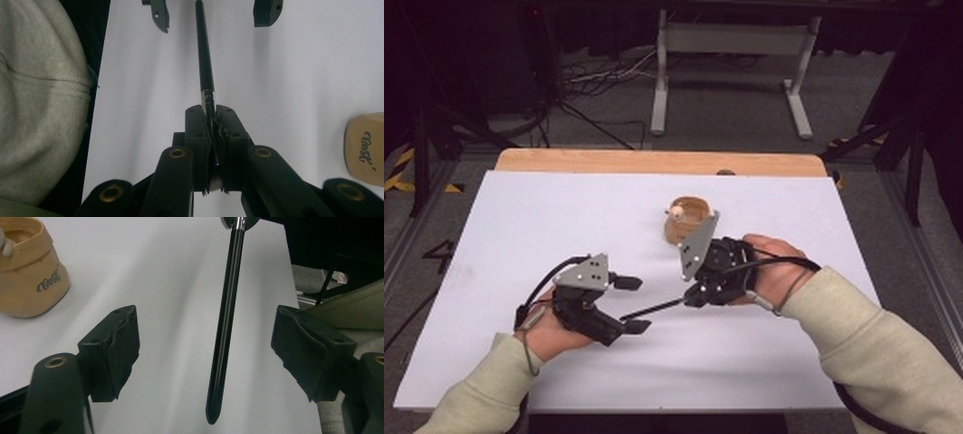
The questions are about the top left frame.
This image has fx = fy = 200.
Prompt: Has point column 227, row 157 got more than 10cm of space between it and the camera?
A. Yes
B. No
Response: B

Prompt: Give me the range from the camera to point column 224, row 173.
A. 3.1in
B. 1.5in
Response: A

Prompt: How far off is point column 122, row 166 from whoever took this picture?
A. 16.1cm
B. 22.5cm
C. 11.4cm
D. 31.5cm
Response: B

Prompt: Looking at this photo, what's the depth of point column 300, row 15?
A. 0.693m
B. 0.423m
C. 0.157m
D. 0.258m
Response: D

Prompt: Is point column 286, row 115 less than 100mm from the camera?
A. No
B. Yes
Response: A

